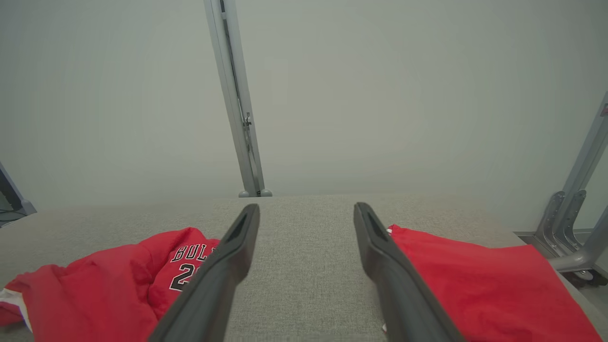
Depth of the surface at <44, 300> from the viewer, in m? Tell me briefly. 0.220 m.
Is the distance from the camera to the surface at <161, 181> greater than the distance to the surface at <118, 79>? Yes
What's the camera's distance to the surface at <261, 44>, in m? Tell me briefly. Close to 0.615 m.
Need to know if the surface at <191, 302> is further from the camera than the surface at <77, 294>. No
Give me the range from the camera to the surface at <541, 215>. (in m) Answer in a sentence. It's 0.736 m away.
